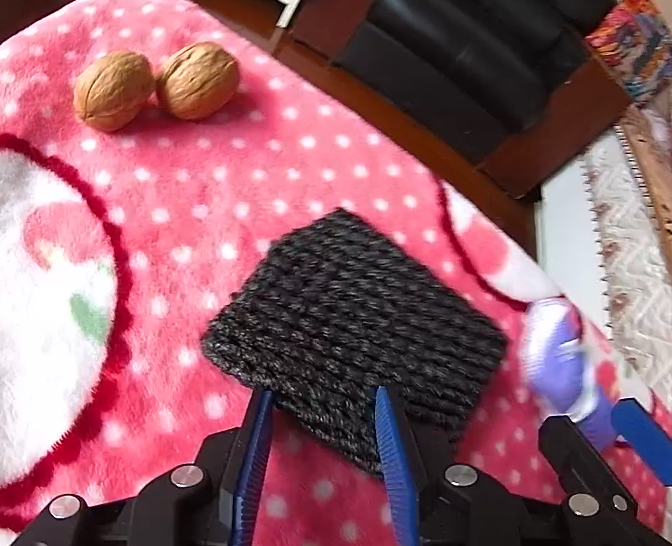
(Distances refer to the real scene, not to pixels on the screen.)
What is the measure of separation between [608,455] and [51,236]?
1.024 feet

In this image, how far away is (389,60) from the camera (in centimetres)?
107.6

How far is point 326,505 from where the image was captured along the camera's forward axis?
0.123m

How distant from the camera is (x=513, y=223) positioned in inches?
47.86

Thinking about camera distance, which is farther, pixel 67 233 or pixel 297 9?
pixel 297 9

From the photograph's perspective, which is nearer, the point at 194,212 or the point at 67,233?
the point at 67,233

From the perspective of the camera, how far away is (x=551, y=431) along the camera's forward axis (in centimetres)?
14.0

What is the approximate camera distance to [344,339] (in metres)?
0.137

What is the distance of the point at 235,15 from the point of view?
3.670 ft

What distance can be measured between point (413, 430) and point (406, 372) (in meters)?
0.044

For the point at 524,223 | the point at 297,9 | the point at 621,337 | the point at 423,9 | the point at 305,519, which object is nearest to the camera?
the point at 305,519

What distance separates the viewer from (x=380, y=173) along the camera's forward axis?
0.197 m

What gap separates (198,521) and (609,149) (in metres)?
1.256

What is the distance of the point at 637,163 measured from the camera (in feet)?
2.651

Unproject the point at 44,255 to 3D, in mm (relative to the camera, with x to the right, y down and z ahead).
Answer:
(-98, -7, 115)

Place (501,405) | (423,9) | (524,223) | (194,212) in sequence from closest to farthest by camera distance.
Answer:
(194,212) → (501,405) → (423,9) → (524,223)

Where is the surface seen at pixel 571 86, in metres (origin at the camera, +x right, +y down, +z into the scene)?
(0.648, -0.520, 0.929)

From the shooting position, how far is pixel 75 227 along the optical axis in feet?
0.409

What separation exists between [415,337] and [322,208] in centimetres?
6.9

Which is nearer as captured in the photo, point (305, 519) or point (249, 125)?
point (305, 519)

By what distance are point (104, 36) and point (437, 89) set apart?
109.3 centimetres

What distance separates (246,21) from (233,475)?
136.4cm

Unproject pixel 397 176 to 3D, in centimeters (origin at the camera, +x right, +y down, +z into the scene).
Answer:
(3.0, -4.8, 20.0)
